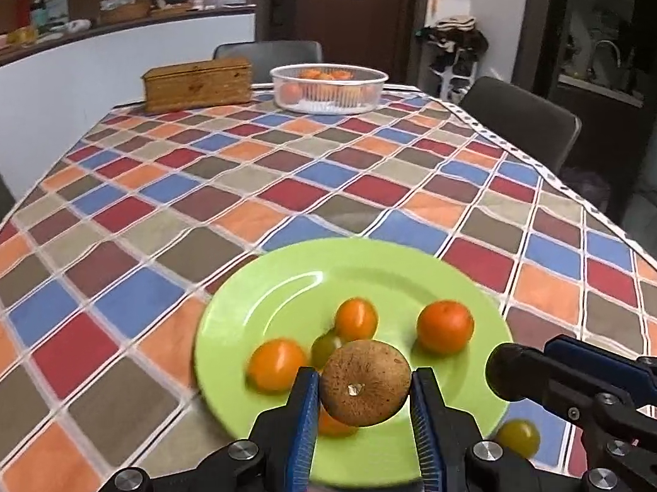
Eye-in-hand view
Query: Distance of the brown round fruit at 366,385 relative to the yellow-green fruit at 519,436 in inches? Format: JSON
Result: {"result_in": 5.8}
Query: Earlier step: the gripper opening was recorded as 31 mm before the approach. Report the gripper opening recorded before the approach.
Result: 31 mm
Query: Tell which is farther away: the brown round fruit at 366,385 or the yellow-green fruit at 519,436. Format: JSON
Result: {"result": "yellow-green fruit"}
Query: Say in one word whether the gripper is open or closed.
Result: Closed
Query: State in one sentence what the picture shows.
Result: A gripper is holding a round brown fruit over a green plate of small fruits on a checkered tablecloth.
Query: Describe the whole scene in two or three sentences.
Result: A robot gripper holds a round brown fruit above a green plate with several small orange and green fruits on it. The plate sits on a table covered with a colourful checkered tablecloth, with a wicker box and a white basket of orange fruits at the far end. Dark chairs stand around the table, and a doorway is visible in the background.
